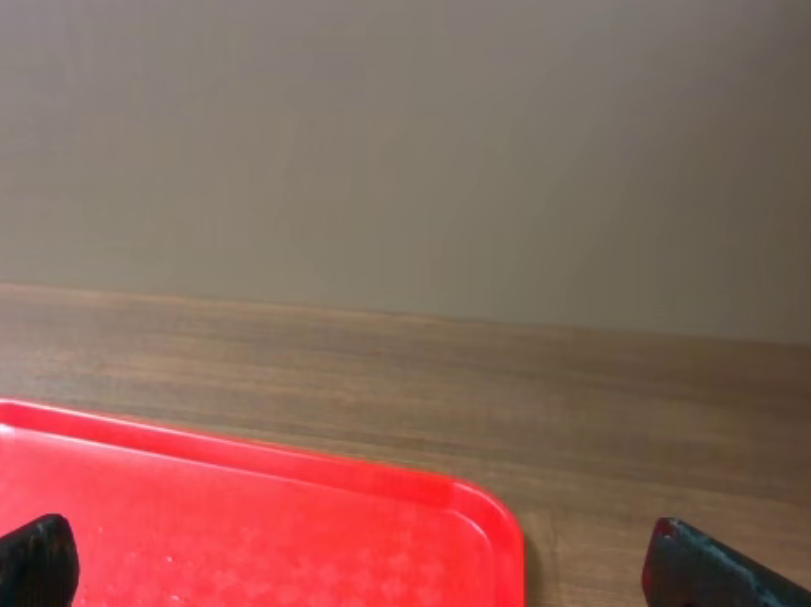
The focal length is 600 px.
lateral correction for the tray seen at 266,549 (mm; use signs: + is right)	-54
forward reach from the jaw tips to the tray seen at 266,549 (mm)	178
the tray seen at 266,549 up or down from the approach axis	down
